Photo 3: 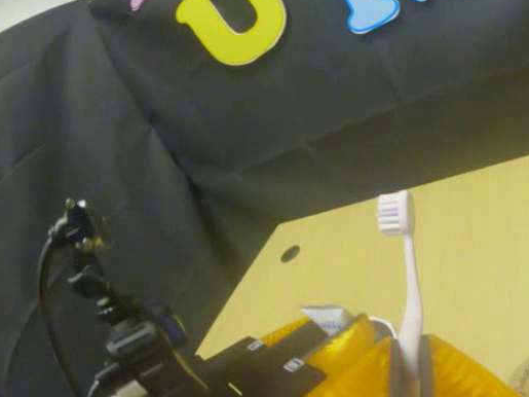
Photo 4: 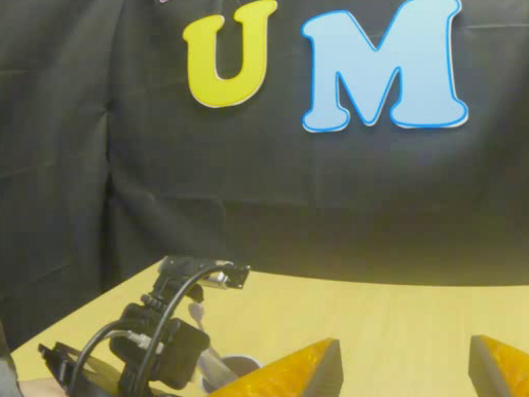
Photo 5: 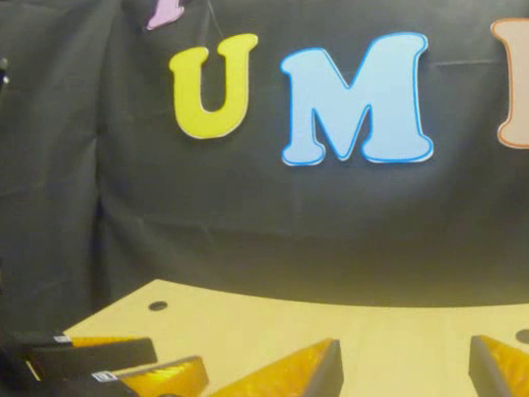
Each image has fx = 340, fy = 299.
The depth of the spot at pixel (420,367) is 42.1 cm.
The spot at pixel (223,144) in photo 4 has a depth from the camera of 86.8 cm.
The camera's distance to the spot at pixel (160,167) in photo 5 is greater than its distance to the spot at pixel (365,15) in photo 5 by 38.9 cm.
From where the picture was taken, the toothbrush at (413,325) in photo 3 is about 13.0 cm away.
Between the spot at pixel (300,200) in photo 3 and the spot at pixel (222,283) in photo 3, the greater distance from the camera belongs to the spot at pixel (222,283) in photo 3.
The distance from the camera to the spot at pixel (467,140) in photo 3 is 52.9 cm.
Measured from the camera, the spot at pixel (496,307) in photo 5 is 54.9 cm away.
